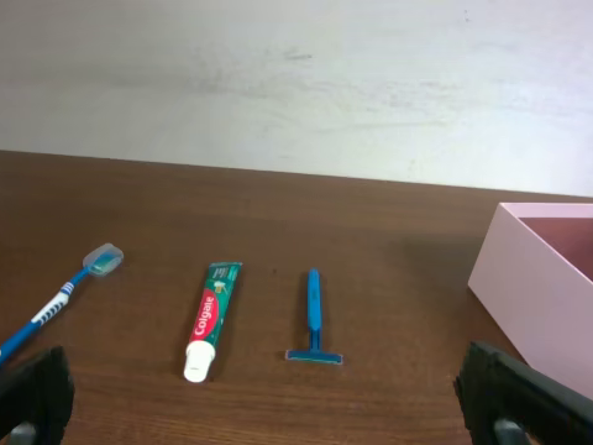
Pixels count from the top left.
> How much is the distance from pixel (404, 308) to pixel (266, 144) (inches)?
Around 13.3 in
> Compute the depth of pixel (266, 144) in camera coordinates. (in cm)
Around 60.8 cm
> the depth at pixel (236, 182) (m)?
Around 0.582 m
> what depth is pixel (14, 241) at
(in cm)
Around 41.0 cm
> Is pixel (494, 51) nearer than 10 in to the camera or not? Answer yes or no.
No
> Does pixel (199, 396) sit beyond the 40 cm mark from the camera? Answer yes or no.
No
